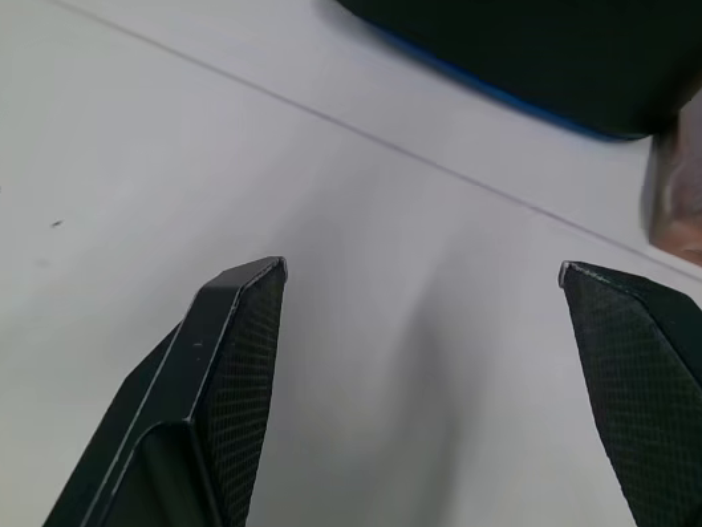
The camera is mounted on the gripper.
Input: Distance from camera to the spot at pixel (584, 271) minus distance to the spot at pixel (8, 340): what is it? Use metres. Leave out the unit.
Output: -0.061
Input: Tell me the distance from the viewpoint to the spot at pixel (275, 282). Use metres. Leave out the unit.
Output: 0.092
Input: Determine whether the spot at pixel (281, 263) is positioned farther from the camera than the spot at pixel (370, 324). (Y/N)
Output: N
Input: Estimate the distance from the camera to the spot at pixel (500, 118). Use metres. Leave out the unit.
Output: 0.277
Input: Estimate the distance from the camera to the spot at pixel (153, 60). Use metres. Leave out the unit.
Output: 0.255
